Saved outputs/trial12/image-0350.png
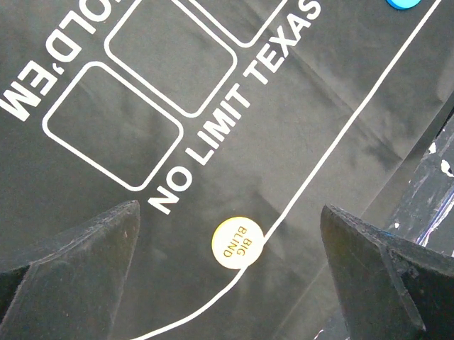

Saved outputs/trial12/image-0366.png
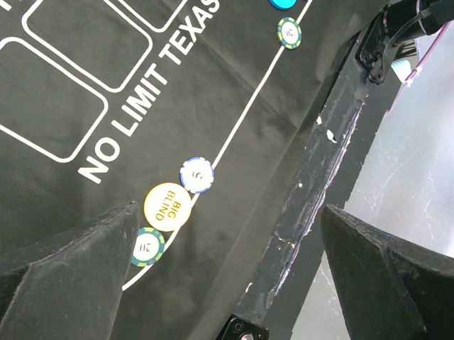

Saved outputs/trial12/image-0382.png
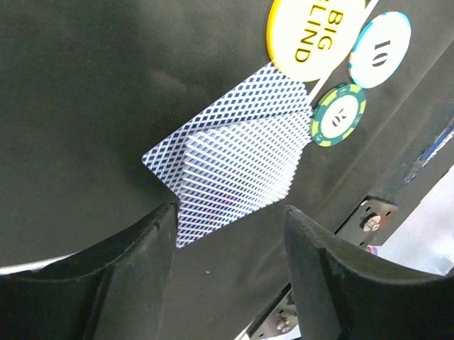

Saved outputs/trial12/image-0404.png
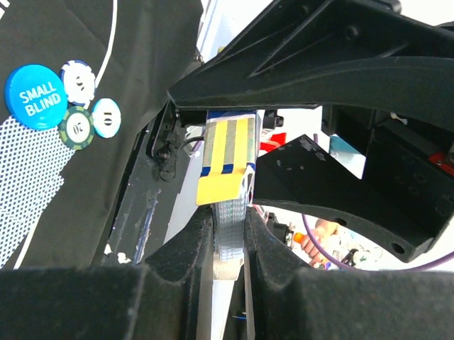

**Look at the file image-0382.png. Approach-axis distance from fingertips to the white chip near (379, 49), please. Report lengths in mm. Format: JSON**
{"value_mm": 75}

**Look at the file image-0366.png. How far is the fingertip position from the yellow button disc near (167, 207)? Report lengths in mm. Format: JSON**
{"value_mm": 185}

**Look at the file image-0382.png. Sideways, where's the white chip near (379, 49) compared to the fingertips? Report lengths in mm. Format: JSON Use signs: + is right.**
{"right_mm": 82}

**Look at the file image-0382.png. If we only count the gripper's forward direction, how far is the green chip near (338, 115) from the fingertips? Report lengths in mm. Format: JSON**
{"value_mm": 60}

